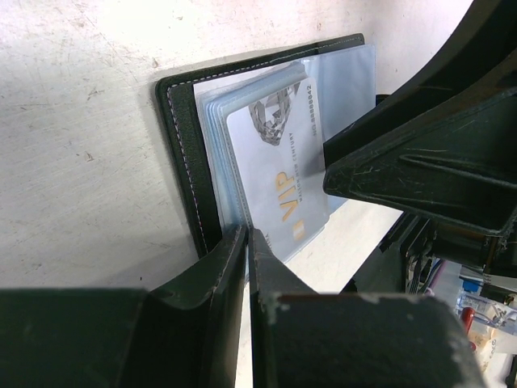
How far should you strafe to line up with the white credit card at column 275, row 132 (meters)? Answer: 0.013 right
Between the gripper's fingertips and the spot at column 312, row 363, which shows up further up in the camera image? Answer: the gripper's fingertips
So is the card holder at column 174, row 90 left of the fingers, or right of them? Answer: left
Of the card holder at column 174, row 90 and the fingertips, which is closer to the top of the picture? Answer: the card holder at column 174, row 90
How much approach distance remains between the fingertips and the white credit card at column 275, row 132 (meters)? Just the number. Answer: 0.030
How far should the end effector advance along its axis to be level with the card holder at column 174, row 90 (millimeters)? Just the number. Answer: 20
